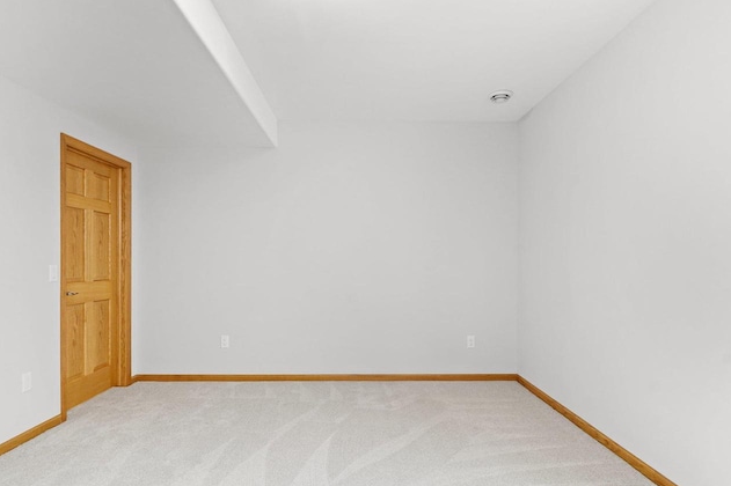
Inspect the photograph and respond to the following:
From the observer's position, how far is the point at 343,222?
4.35 meters

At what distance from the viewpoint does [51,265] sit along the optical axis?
10.3 feet

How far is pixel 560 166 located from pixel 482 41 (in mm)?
1209

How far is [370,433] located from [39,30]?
282cm

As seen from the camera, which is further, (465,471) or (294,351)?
(294,351)

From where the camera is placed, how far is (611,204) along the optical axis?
275cm

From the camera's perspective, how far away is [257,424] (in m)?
3.14

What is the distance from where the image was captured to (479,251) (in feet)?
14.3

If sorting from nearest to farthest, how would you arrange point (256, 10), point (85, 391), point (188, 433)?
point (256, 10)
point (188, 433)
point (85, 391)

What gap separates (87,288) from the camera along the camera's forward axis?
368 cm

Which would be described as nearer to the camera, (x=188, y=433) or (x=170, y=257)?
(x=188, y=433)

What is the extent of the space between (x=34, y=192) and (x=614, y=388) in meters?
3.81

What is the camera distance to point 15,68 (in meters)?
2.58

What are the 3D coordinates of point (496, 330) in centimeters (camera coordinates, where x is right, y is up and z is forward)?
(123, -82, 433)

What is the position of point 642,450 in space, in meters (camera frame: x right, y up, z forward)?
(1.47, -1.10, 2.44)

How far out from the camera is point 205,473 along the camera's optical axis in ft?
7.95

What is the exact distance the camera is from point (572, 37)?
2.69 metres

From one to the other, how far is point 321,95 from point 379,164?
948 mm

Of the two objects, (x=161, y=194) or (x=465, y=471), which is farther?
(x=161, y=194)

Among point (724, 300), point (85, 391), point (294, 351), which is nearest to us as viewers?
point (724, 300)

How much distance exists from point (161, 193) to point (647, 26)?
3964mm

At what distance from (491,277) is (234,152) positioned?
106 inches

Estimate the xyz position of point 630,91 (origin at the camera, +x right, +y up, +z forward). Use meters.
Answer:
(1.48, 0.84, 2.55)
